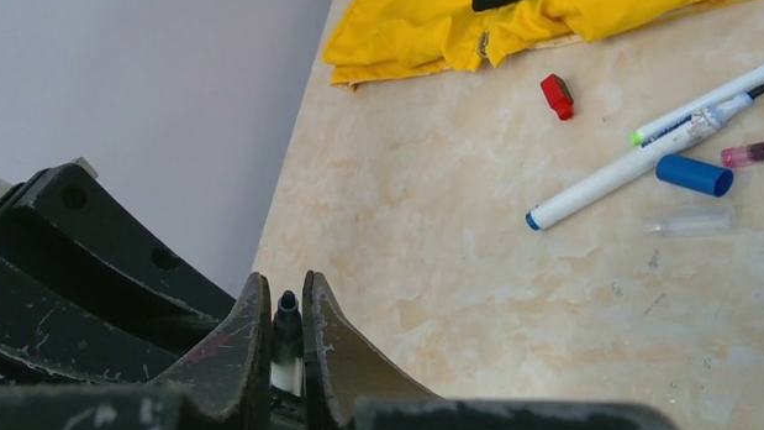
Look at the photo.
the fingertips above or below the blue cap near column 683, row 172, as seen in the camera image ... below
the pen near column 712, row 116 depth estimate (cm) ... 27
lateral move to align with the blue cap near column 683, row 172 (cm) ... 20 to the right
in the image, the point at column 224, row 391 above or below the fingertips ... below
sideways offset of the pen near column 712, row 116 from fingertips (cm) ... 21 to the right
